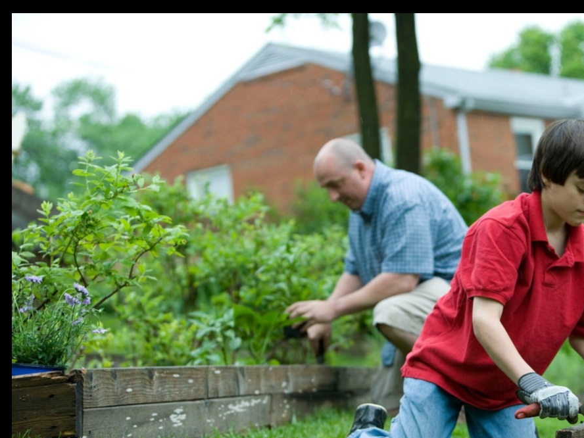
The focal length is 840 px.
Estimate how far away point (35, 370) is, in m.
3.457
